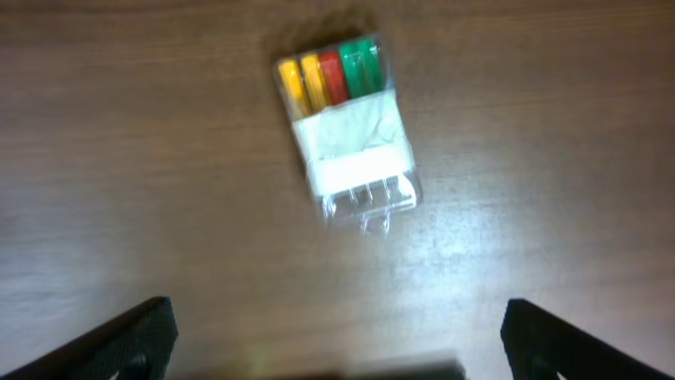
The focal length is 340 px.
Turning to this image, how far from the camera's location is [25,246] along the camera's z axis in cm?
23.9

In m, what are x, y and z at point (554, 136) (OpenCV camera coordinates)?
(0.157, -0.037, 0.243)

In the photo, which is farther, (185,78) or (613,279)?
(613,279)

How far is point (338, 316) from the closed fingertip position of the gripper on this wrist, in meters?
0.200

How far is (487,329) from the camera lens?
0.302 meters

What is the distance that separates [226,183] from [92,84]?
99mm

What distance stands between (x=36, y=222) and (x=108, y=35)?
13.9cm

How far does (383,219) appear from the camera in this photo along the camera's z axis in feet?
0.834

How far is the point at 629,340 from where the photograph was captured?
321 mm

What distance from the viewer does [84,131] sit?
21.5 centimetres

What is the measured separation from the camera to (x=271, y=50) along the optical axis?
0.208 metres

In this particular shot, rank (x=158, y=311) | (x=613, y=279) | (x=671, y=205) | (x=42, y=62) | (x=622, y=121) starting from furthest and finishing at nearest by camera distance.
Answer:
(x=613, y=279) → (x=671, y=205) → (x=622, y=121) → (x=42, y=62) → (x=158, y=311)

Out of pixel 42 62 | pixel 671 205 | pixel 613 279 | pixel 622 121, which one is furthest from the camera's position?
pixel 613 279

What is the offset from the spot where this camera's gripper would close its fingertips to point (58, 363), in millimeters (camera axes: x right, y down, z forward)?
(-48, -4, -35)

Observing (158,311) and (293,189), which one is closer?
(158,311)

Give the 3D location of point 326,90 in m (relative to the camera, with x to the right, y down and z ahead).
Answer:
(-0.005, -0.058, 0.203)

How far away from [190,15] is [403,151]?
0.485 feet

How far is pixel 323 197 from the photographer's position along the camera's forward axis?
215 millimetres

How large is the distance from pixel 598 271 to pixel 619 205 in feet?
0.203

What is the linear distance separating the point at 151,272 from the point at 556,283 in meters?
0.329

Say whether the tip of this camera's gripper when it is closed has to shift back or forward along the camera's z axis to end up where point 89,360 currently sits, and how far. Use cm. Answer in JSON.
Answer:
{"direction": "back", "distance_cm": 3.1}

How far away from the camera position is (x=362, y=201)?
8.79 inches

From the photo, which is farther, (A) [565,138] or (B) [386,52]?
(A) [565,138]

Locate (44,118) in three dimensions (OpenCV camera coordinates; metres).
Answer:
(-0.180, -0.044, 0.211)

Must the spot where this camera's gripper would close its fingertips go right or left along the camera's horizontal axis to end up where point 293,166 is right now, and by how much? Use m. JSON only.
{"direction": "left", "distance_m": 0.028}

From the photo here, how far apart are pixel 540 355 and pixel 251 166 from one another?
193 mm

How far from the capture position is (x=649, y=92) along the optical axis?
0.780 ft
